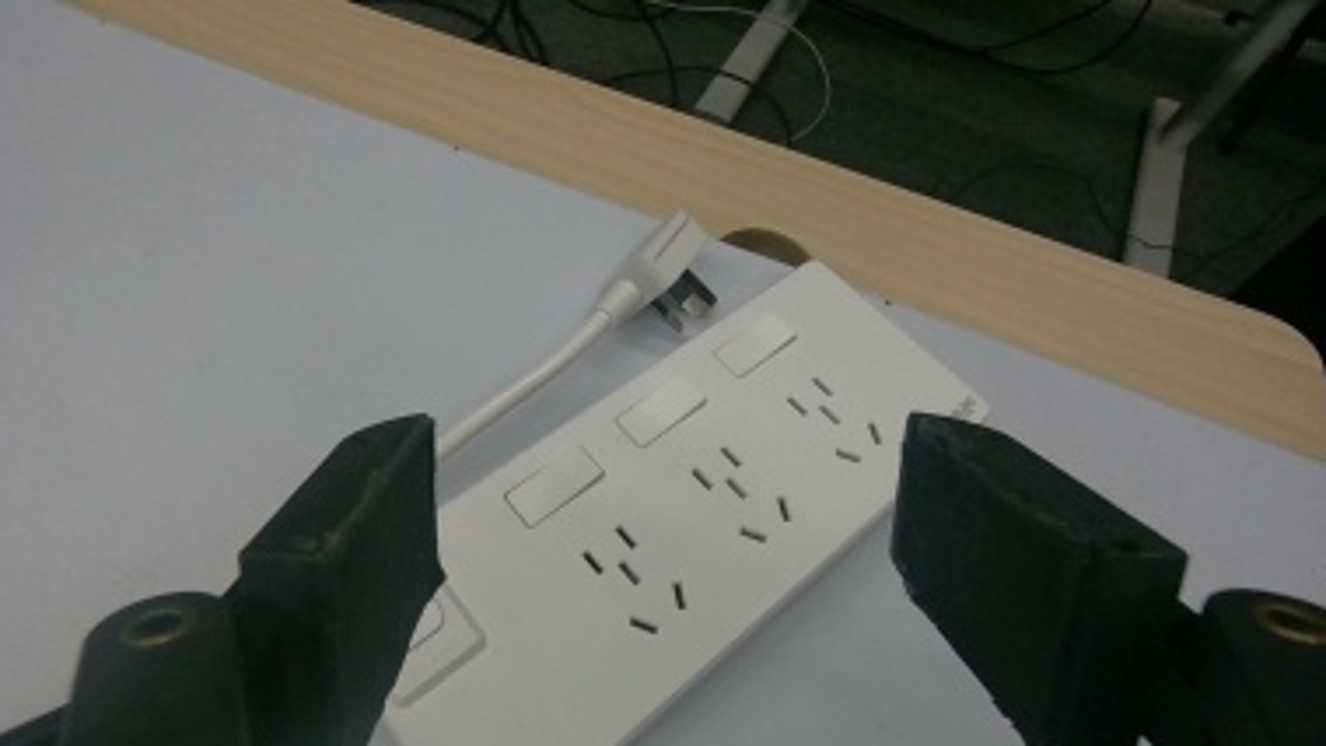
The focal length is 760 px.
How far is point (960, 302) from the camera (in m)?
0.345
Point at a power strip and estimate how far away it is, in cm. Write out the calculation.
Pixel: (645, 534)
Edge pixels: (401, 744), (880, 318)
Apparent size = sqrt((880 - 401)**2 + (744 - 318)**2) = 641 px
True size ~ 20.8 cm
Distance from the camera = focal length * true size / apparent size = 760 * 20.8 / 641 = 24.7 cm
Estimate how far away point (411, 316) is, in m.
0.294
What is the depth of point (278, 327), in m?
0.289
